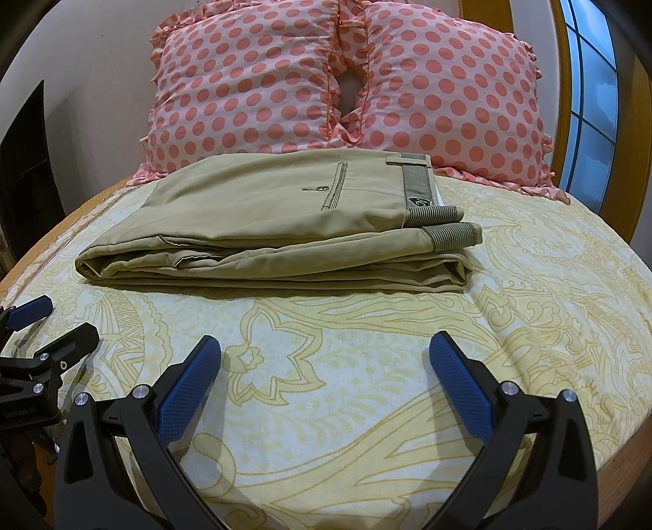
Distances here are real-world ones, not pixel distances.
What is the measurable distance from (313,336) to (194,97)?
505mm

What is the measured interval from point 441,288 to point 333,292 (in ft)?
0.218

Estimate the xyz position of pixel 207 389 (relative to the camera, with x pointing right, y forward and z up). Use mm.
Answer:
(-53, 95, -56)

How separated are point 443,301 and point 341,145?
34.9cm

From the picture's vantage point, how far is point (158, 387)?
0.064m

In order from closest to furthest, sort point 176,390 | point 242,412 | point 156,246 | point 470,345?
point 176,390
point 242,412
point 470,345
point 156,246

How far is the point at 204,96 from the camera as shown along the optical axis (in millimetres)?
361

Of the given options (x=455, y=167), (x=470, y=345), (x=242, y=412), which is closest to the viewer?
(x=242, y=412)

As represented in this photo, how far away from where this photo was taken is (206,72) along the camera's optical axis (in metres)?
0.345

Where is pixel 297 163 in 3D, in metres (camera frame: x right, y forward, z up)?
(-0.031, 0.270, 0.118)

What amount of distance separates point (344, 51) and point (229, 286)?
0.510 metres

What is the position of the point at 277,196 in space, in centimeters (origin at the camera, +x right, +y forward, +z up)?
(-4.0, 20.3, 5.9)

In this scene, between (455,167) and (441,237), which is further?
(455,167)

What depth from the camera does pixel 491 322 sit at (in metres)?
0.117

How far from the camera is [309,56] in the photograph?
0.339 meters

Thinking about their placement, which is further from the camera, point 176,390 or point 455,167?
point 455,167

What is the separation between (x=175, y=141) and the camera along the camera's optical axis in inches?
15.51

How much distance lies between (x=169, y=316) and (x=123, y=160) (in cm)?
78.3

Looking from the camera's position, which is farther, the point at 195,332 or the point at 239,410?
the point at 195,332

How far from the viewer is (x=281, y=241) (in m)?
0.141

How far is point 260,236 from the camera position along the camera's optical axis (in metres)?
0.139

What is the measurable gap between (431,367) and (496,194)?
1.078 feet

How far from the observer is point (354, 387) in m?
0.098
